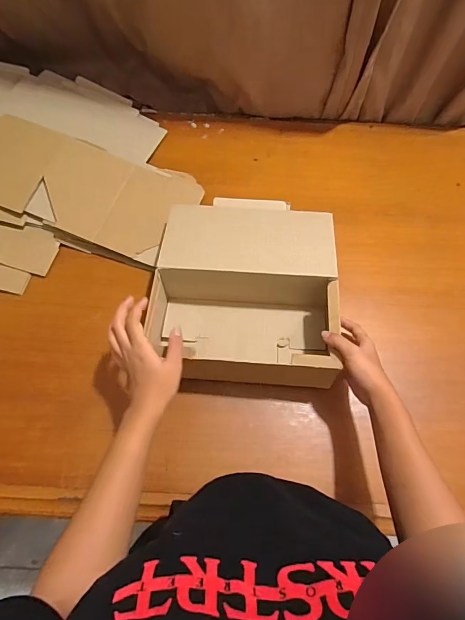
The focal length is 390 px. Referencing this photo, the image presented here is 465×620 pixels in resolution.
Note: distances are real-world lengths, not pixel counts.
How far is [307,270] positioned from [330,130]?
415 millimetres

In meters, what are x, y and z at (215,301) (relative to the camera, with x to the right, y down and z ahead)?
(-0.028, -0.015, 0.684)

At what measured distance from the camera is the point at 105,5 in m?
0.70

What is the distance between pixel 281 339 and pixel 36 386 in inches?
15.42

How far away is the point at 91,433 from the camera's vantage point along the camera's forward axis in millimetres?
580

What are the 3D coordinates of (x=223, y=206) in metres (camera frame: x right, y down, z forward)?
(-0.014, -0.172, 0.640)

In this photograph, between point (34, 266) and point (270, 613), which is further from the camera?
point (34, 266)

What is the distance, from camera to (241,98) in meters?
0.77

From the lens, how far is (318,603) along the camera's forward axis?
200mm

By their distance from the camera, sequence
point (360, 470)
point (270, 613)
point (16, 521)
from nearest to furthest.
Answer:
point (270, 613) → point (360, 470) → point (16, 521)

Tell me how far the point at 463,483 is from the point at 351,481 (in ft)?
0.52

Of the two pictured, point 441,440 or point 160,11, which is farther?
point 160,11

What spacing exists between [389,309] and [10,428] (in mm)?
628

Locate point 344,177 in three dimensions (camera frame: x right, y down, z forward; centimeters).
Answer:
(22.0, -26.0, 74.9)

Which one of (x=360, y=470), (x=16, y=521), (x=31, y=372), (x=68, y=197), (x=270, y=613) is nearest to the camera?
(x=270, y=613)

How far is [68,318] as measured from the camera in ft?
2.14

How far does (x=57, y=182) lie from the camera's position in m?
0.69

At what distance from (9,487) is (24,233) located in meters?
0.41

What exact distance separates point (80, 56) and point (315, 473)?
3.056 feet

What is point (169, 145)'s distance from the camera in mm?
776

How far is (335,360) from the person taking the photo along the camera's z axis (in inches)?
19.96

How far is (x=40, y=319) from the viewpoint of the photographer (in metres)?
0.65
